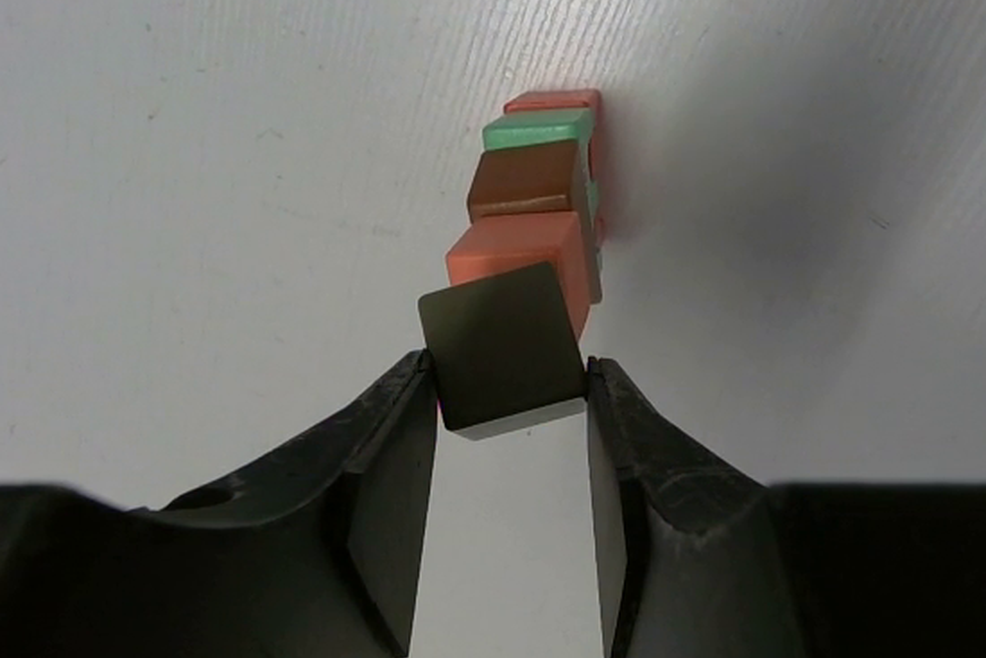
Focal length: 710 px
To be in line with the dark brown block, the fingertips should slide 0.2 cm to the left.
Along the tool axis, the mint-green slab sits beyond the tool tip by 9.1 cm.
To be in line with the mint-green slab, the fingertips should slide 0.5 cm to the right.
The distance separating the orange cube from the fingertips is 3.6 cm.
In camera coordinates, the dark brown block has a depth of 14.1 cm.
